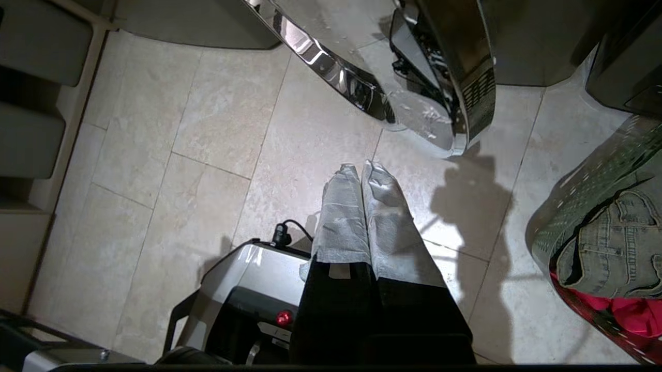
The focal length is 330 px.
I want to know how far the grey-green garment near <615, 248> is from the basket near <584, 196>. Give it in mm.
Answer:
Close to 122 mm.
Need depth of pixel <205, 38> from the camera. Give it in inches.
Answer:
Estimated at 40.9 in.
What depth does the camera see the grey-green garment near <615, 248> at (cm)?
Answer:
It's 55.8 cm away.
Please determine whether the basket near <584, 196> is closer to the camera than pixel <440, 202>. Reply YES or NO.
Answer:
YES
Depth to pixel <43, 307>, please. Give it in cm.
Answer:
About 130.4 cm.
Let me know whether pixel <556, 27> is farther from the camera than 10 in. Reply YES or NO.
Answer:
YES
